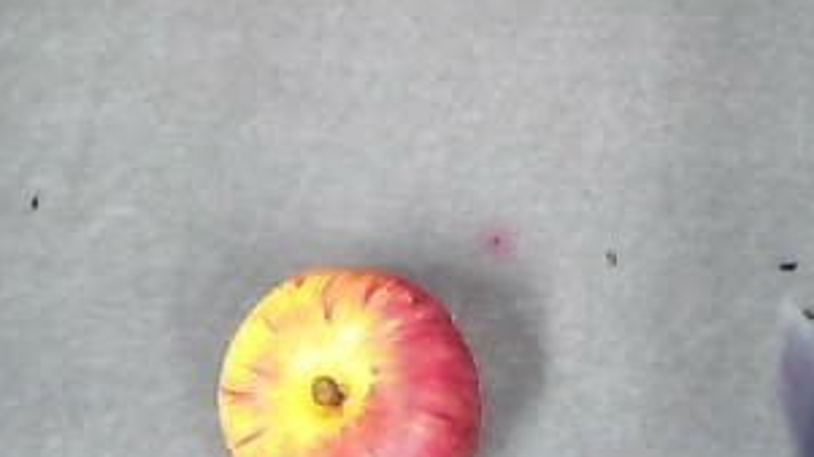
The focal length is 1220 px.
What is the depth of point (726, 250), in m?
0.380
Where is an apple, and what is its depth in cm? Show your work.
Location: (350, 379)
Edges: (220, 404), (480, 404)
Size in pixels = 480 - 220 = 260 px
Actual size: about 6.8 cm
Distance = focal length * actual size / size in pixels = 1220 * 6.8 / 260 = 31.9 cm
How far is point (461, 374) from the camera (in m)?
0.317
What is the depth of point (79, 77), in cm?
44.0
